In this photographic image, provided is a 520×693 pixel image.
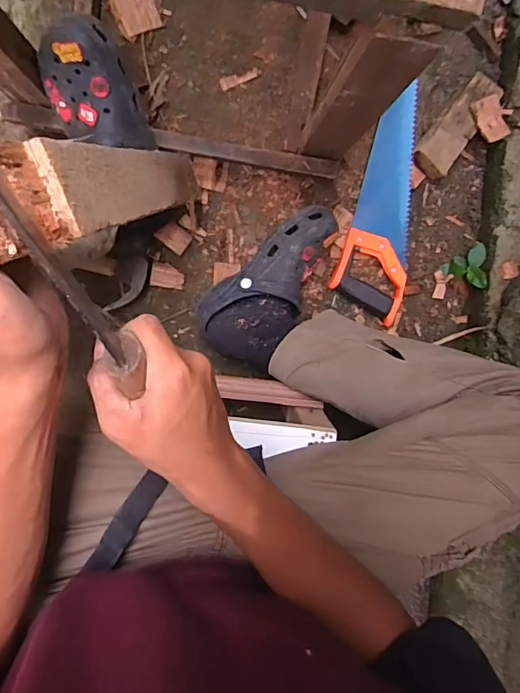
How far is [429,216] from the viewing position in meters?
0.785

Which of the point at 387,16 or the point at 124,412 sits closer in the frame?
the point at 124,412

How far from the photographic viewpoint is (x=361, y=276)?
778 millimetres

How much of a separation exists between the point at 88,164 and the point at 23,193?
78 millimetres

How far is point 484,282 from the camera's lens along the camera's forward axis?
741mm

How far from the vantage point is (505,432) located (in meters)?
0.488

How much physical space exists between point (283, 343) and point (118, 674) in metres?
0.457

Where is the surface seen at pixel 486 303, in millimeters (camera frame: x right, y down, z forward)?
(360, -68, 744)

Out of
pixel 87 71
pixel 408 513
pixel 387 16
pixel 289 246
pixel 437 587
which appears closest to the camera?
pixel 387 16

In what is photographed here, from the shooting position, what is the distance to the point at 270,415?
2.487ft

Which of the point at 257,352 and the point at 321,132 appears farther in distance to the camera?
the point at 257,352

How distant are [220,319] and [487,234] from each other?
0.447 meters

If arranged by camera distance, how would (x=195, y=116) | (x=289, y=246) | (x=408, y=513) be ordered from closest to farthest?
(x=408, y=513) < (x=289, y=246) < (x=195, y=116)

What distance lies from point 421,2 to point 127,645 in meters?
0.456

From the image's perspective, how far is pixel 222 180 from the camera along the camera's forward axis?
29.07 inches

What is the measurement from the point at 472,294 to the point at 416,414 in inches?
12.36

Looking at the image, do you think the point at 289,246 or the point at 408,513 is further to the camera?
the point at 289,246

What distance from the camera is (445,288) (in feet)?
2.588

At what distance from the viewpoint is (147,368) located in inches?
12.19

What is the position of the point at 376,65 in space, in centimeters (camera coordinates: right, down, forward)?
(10.0, -24.1, 41.4)

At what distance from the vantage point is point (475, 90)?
73.9 cm

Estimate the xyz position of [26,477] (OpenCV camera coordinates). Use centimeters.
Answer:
(-14.2, 8.0, 28.9)

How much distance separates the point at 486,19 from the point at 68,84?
2.135ft
